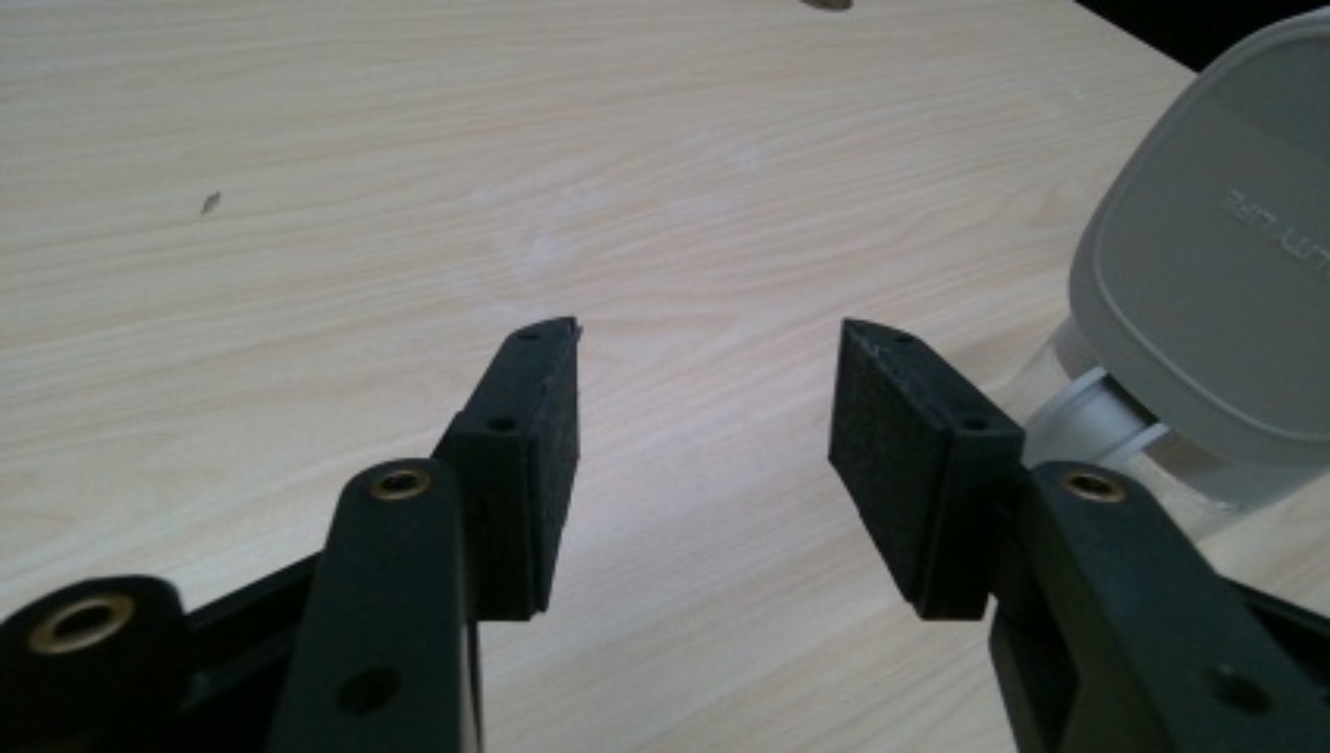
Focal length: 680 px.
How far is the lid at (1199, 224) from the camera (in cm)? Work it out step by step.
Actual size: about 8.1 cm
Edge pixels: (1199, 76), (1199, 443)
Size in pixels = 443 - 76 = 367 px
Depth = focal length * actual size / size in pixels = 680 * 8.1 / 367 = 15.0 cm
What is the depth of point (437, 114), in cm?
36.3
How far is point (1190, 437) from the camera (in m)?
0.160
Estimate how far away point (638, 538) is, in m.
0.229
